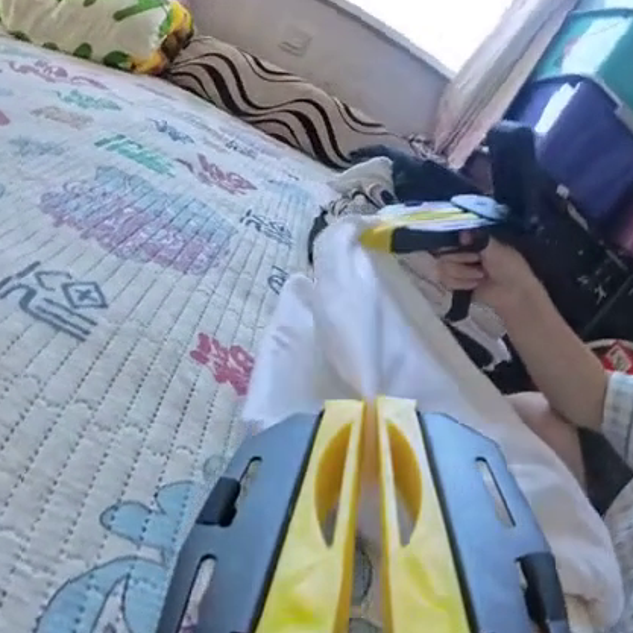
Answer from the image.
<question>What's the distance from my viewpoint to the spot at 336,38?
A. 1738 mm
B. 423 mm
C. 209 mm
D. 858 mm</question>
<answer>A. 1738 mm</answer>
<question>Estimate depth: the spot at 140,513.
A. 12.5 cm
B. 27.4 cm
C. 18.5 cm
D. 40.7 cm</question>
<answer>C. 18.5 cm</answer>
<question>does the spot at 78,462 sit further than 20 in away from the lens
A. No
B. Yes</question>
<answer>A. No</answer>
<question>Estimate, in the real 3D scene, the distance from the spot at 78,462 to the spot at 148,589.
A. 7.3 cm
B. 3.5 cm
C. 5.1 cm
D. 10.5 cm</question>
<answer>A. 7.3 cm</answer>
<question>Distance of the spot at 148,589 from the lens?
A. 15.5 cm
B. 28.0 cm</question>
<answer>A. 15.5 cm</answer>
